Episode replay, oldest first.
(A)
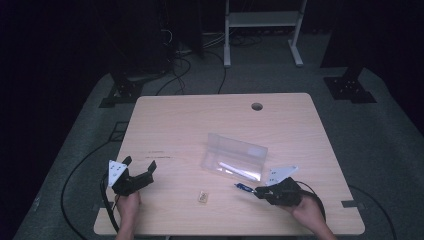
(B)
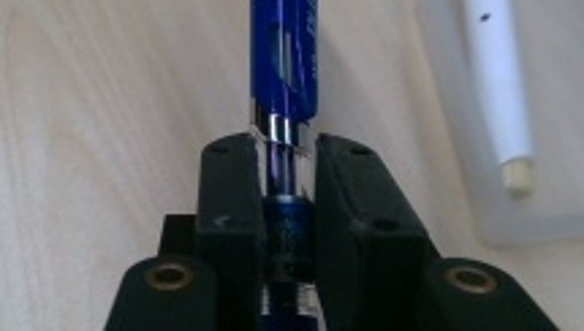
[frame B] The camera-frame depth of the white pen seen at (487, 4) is 163 mm.
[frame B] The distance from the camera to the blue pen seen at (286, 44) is 98 mm.
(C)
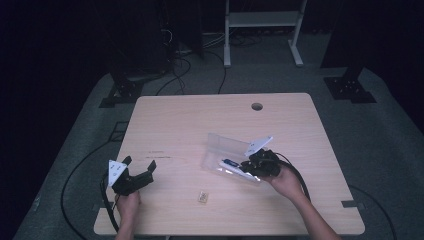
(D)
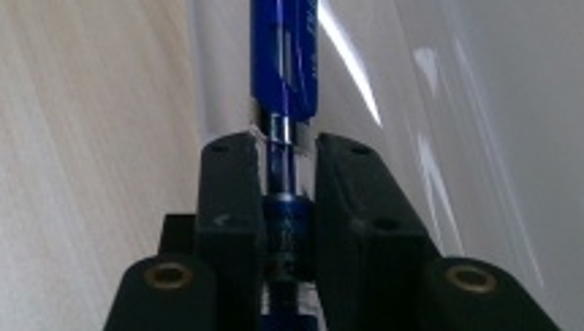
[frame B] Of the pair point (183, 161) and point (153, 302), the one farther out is point (183, 161).
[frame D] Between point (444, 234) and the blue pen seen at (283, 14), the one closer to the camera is the blue pen seen at (283, 14).
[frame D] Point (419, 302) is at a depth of 67 mm.
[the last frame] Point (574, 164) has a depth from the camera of 146 mm.
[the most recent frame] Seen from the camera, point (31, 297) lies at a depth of 150 mm.
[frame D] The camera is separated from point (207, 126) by 173 mm.
